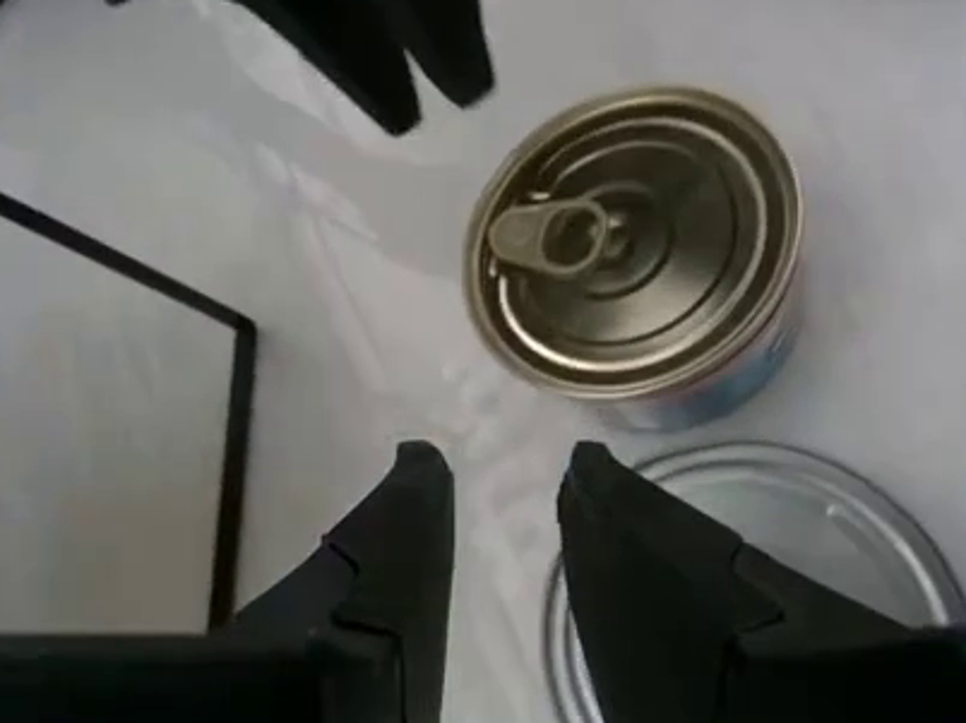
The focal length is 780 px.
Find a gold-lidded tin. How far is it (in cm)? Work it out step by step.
Pixel: (633, 236)
Opposite edges: (467, 258), (796, 258)
Apparent size = 796 − 467 = 329 px
True size ≈ 8.2 cm
Distance from the camera = focal length × true size / apparent size = 780 × 8.2 / 329 = 19.4 cm
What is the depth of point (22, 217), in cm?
23.8
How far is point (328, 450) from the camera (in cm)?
27.6
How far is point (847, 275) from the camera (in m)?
0.210
